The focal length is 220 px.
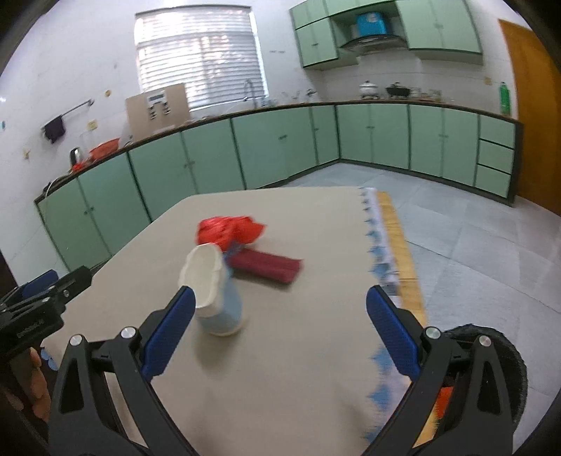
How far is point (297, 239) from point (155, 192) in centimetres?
148.7

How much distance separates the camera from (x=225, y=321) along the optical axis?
179 millimetres

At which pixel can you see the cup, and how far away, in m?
(214, 287), 0.159 m

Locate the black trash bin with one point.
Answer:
(505, 354)

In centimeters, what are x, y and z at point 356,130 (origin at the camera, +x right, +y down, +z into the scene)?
(84.3, -112.1, 214.1)

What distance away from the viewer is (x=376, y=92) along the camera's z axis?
1918 mm

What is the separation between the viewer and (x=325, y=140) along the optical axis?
2278mm

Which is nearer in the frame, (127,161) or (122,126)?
(127,161)

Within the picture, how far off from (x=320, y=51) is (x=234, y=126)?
65.36 inches

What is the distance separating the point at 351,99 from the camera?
2.45 metres

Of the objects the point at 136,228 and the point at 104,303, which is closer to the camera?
the point at 104,303

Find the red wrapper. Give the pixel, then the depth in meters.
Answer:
[228, 229], 0.259 meters

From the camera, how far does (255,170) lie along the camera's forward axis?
73.92 inches

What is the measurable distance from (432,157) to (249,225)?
2.07m

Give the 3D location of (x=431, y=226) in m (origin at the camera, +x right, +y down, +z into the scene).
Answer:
(0.923, -0.020, 1.101)

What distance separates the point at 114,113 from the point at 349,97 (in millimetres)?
2824

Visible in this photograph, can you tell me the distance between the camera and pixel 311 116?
2053mm

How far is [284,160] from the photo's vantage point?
6.665ft

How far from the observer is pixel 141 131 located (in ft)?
4.37
